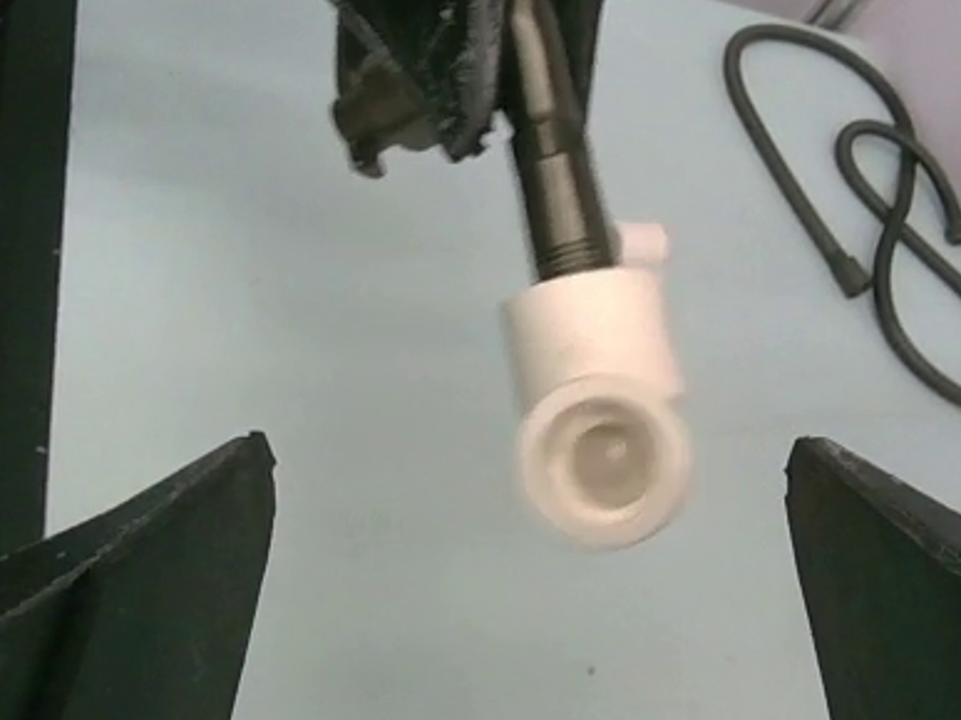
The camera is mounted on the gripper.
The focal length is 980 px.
the white elbow fitting @ column 602, row 448 length estimate: 2 in
